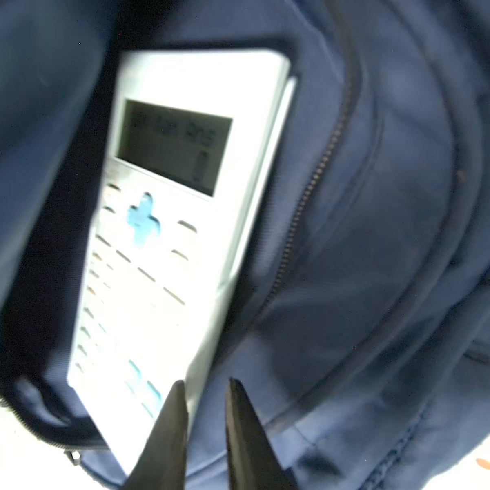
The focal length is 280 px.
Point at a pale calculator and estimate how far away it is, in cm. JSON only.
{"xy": [169, 212], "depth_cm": 11.0}
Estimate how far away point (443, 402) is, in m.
0.12
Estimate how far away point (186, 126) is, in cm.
9.9
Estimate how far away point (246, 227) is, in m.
0.09
